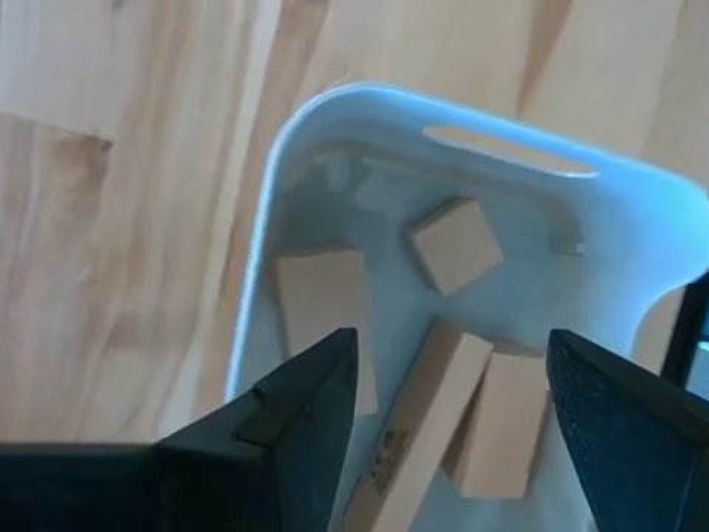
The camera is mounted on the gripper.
### Left or right of the claw is the translucent tray at pixel (635, 192)?
Right for the translucent tray at pixel (635, 192).

### What forward distance along the gripper's pointing direction separates the fingertips from the translucent tray at pixel (635, 192)? Roughly is fine.
6 cm in the pointing direction.

